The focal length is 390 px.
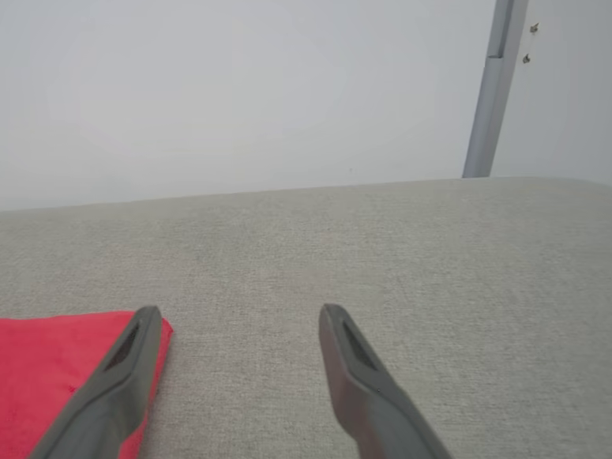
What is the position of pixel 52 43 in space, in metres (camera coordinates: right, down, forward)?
(-0.351, -0.264, 0.498)

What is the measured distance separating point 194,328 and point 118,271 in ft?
0.34

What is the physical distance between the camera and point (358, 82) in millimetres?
592

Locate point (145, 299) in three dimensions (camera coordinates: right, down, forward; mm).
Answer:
(-120, 52, 279)

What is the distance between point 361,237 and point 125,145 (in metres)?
0.43

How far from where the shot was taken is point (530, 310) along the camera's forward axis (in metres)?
0.28

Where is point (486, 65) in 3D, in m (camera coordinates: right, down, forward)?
(0.255, -0.236, 0.625)

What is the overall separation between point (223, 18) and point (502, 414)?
1.735 ft

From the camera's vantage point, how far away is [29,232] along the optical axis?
0.39m

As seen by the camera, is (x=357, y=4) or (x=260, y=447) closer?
(x=260, y=447)

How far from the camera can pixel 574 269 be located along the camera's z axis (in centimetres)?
31.9

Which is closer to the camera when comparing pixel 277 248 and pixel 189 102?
pixel 277 248

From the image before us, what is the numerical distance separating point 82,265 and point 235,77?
1.191 feet

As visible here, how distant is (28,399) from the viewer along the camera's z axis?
16.2cm

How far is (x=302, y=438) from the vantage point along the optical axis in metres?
0.20

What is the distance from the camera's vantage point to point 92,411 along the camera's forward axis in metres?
0.07

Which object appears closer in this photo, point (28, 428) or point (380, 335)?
point (28, 428)

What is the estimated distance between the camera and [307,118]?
610 millimetres

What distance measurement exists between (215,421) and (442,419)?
0.387 ft

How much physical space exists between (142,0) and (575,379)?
583mm

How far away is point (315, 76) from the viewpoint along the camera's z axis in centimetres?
57.9

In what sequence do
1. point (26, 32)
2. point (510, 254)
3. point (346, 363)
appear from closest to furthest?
point (346, 363)
point (510, 254)
point (26, 32)

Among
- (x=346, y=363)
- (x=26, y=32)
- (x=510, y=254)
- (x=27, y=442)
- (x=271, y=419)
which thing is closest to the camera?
(x=346, y=363)
